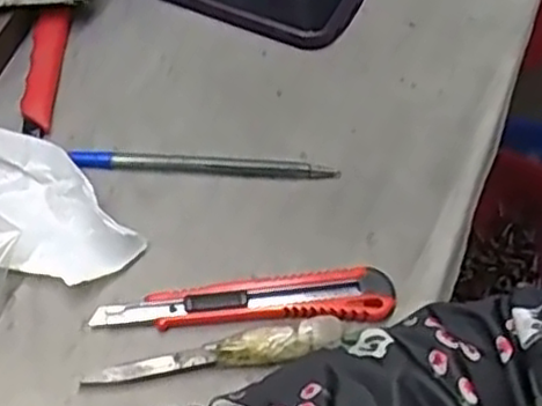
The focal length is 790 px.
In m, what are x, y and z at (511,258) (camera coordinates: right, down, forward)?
(0.329, 0.077, 1.145)

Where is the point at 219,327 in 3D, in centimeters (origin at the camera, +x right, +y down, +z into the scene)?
(-2.4, 5.8, 36.5)

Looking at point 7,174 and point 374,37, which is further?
point 374,37

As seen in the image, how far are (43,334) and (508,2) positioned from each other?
0.344 m

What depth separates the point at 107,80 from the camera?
1.486ft

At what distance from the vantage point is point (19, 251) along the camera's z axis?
1.215 feet

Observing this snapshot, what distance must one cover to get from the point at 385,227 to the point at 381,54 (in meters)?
0.117

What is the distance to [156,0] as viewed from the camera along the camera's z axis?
0.485 meters

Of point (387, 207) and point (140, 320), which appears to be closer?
point (140, 320)

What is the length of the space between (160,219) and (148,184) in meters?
0.024

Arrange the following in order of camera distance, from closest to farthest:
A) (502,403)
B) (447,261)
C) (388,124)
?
(502,403), (447,261), (388,124)

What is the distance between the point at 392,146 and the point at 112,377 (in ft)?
0.639

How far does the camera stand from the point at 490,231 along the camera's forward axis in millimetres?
1161

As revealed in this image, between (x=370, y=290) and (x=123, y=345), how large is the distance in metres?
0.117

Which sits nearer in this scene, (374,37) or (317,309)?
(317,309)

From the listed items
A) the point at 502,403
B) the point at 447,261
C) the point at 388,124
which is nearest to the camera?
the point at 502,403

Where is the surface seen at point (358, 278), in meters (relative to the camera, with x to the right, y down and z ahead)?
(0.040, 0.035, 0.378)

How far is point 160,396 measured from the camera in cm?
34.7

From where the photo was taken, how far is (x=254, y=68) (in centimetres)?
46.0

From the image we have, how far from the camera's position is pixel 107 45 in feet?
1.535

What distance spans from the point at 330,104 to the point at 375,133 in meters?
0.029

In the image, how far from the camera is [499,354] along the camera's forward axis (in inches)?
11.88

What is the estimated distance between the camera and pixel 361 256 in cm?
39.6
